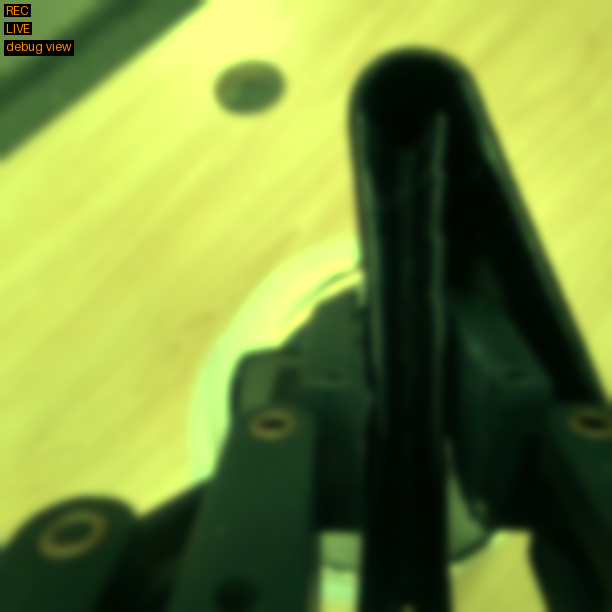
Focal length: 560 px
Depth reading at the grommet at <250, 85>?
14.9 in, roughly.
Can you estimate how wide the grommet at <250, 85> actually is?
It's about 1.9 in across.
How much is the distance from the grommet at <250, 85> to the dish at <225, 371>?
Around 10.1 in.
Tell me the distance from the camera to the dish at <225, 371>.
I'd say 7.5 in.
